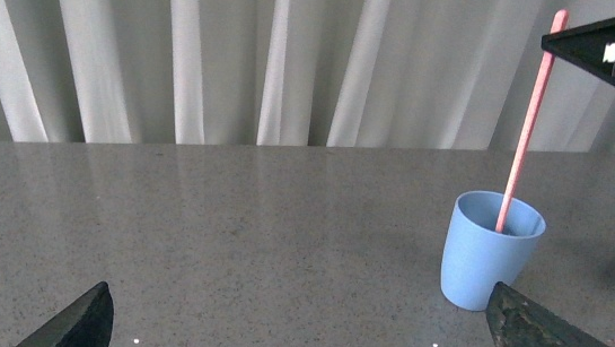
Determine the lateral and vertical displacement of the end effector required to align it with the thin pink-red stick @ (561,17) in the tool frame. Give it in m. Format: JSON Positive means right and down.
Answer:
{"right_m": 0.208, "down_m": -0.026}
how far is the blue cup @ (481,257) away from the gripper tips
Give it in m. Format: JSON
Answer:
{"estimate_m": 0.357}
I need the approach-axis distance from the fingertips to the thin pink-red stick @ (561,17). Give it in m. Format: JSON
Answer:
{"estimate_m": 0.258}
